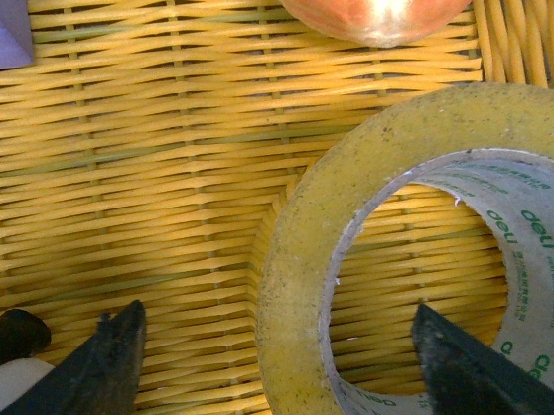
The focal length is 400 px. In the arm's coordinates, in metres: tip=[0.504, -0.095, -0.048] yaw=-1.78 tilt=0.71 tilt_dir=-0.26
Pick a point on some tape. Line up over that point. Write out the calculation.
Tape: at (473, 141)
Where the gripper would land: (277, 316)
Offset right in the image: about 0.042 m
Offset up in the image: about 0.040 m
Image right, in the arm's axes = (cos(yaw), sin(yaw)) = (cos(-1.78), sin(-1.78)) = (-0.208, -0.978)
Image up, in the arm's axes = (-sin(yaw), cos(yaw)) = (0.978, -0.208)
Move = offset right * image right + offset up * image up = 0.042 * (-0.208, -0.978) + 0.040 * (0.978, -0.208) = (0.030, -0.049) m
Target = tip + move = (0.504, -0.095) + (0.030, -0.049) = (0.534, -0.144) m
Length of the move = sqrt(0.030^2 + (-0.049)^2) = 0.057 m
Lined up to begin with (within 0.02 m)? 0.057 >= 0.02, so no
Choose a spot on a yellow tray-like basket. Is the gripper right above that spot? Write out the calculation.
Yellow tray-like basket: at (115, 171)
Where the gripper would land: (277, 316)
Offset right in the image: about -0.052 m
Offset up in the image: about 0.047 m
Image right, in the arm's axes = (cos(yaw), sin(yaw)) = (cos(-1.78), sin(-1.78)) = (-0.208, -0.978)
Image up, in the arm's axes = (-sin(yaw), cos(yaw)) = (0.978, -0.208)
Move = offset right * image right + offset up * image up = -0.052 * (-0.208, -0.978) + 0.047 * (0.978, -0.208) = (0.057, 0.041) m
Target = tip + move = (0.504, -0.095) + (0.057, 0.041) = (0.561, -0.054) m
Length of the move = sqrt(0.057^2 + 0.041^2) = 0.070 m
Lined up (within 0.02 m)? 0.070 >= 0.02, so no
